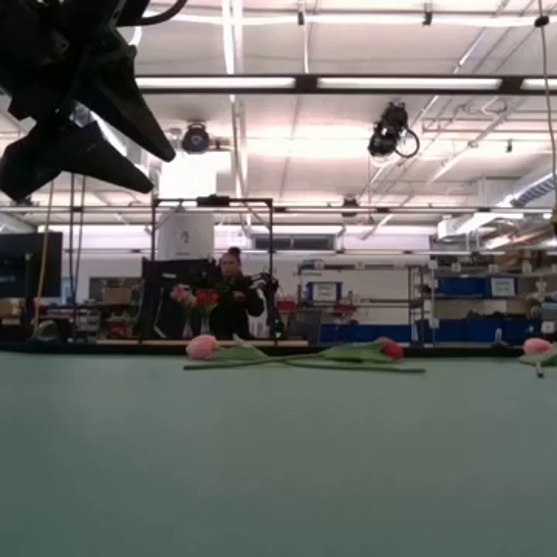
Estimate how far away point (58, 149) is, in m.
0.35
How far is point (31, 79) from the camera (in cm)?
32.7
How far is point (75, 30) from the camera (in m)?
0.29
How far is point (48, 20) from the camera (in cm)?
35.6
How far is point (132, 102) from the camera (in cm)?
34.5
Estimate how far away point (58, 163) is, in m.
0.36
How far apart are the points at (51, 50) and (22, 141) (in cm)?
8.1
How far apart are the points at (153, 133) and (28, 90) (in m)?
0.09
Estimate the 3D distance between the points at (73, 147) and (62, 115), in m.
0.03
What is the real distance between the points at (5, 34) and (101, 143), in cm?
9.1
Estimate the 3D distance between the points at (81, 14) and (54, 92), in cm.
6.6
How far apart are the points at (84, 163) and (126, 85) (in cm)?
6.1
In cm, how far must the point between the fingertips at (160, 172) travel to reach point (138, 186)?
1.9
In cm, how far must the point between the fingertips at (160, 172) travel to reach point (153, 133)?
3.1
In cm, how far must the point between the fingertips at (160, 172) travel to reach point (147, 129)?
3.5
